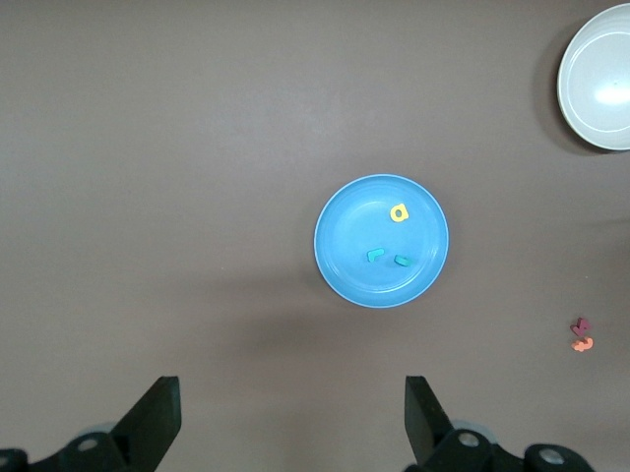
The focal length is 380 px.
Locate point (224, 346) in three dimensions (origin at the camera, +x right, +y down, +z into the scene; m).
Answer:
(-0.145, 0.166, 0.594)

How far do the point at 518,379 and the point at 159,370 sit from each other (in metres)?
0.578

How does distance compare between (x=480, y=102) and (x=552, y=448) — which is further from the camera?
(x=480, y=102)

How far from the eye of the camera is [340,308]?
0.592 m

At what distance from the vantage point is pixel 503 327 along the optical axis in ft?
1.993

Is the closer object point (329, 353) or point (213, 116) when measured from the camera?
point (213, 116)

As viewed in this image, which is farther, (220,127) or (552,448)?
(220,127)

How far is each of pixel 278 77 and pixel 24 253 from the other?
458mm

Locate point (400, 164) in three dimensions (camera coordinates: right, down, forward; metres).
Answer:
(0.122, -0.112, 0.566)

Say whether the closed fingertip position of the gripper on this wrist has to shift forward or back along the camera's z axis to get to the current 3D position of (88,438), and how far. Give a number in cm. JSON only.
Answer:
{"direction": "back", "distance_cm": 6.1}

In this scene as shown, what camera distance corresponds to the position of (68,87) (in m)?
0.534

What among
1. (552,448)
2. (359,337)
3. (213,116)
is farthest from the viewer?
(359,337)

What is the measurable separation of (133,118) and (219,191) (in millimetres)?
158

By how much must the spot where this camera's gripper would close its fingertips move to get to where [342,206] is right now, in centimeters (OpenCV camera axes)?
(4.5, -11.2, 39.2)

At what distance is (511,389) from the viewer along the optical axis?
623mm

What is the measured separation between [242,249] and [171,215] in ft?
0.378

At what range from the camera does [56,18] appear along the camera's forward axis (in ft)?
1.706

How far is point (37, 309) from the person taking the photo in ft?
1.892

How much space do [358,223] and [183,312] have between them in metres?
0.300

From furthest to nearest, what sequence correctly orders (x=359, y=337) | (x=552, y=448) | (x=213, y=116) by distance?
(x=359, y=337)
(x=213, y=116)
(x=552, y=448)

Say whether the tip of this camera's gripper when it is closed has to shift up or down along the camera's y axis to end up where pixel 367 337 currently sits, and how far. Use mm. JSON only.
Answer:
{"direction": "down", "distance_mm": 91}

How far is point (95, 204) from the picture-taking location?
21.96 inches

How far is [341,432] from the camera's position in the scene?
2.037 feet

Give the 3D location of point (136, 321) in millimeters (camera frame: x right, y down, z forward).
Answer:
(-280, 125, 584)

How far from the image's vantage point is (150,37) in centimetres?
52.8

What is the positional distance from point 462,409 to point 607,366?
25.0 cm

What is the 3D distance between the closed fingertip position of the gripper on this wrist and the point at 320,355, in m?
0.453
